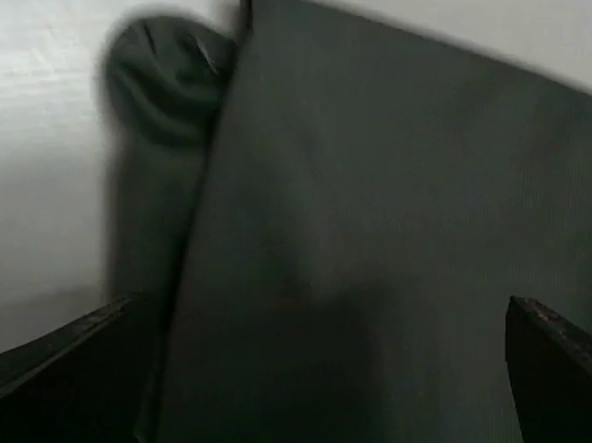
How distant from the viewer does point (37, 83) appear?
0.18 metres

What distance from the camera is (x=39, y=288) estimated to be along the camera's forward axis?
18.8 cm

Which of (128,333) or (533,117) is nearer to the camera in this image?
(128,333)

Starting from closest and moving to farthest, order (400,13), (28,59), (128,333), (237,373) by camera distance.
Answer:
(128,333) < (28,59) < (237,373) < (400,13)

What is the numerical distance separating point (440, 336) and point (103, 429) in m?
0.14

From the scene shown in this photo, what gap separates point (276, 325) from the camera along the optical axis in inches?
8.12

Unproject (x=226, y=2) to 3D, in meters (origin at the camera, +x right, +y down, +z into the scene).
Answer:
(-0.021, -0.068, 0.199)

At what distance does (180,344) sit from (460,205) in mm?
114

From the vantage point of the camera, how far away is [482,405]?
246 millimetres

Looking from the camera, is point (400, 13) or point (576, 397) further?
point (400, 13)

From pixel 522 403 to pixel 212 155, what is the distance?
0.11 m

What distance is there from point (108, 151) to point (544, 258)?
17.8cm

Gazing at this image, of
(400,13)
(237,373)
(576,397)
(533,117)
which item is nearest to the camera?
(576,397)

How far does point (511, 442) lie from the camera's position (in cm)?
25.5

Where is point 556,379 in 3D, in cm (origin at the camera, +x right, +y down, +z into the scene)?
(4.6, 2.8, 10.7)

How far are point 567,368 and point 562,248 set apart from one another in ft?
0.57

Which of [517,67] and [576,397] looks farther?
[517,67]

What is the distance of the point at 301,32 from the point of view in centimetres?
20.2

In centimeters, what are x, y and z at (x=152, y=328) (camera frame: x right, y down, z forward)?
(-3.4, 2.6, 15.4)

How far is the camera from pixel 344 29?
0.683 feet

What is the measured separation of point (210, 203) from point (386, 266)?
0.218ft

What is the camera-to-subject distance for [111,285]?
195 millimetres

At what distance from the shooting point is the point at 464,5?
0.23 m
